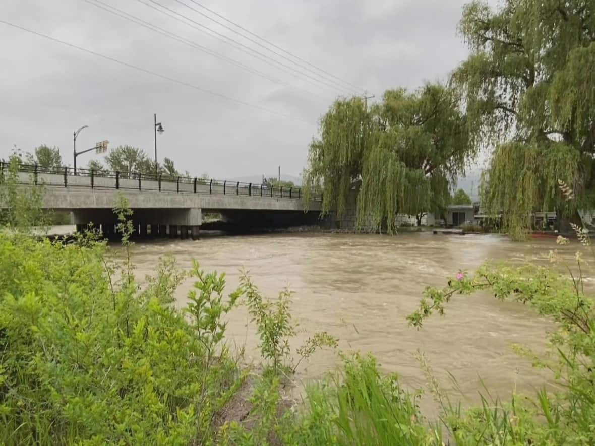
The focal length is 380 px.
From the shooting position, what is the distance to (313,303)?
675 cm

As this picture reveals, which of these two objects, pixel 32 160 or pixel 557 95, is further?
pixel 32 160

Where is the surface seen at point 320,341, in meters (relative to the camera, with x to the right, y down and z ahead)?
(0.20, 1.04, 3.31)

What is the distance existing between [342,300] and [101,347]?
5.70 metres

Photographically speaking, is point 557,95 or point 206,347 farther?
point 557,95

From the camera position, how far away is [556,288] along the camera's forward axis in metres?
2.12

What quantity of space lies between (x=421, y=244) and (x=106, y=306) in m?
16.6

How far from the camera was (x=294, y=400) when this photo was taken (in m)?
2.93

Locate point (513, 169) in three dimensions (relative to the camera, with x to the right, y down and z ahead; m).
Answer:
(9.07, -2.27, 15.85)

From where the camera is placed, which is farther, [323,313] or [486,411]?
[323,313]

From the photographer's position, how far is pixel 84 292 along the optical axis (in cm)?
272

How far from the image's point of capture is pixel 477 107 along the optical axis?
59.5ft

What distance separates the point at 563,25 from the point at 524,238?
887cm

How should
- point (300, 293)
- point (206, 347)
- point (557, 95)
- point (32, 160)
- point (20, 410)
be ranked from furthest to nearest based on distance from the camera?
point (32, 160), point (557, 95), point (300, 293), point (20, 410), point (206, 347)

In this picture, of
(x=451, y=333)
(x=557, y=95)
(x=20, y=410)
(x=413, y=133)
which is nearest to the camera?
(x=20, y=410)

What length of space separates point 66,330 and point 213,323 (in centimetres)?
54

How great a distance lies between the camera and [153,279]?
4.11 meters

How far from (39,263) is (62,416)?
1.72 m

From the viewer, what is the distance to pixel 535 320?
5.52 m

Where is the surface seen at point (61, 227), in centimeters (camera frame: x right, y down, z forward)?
(-2319, 40, 3697)

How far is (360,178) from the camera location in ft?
79.6

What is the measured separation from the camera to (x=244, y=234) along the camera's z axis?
86.8ft

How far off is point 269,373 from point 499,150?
53.8 feet
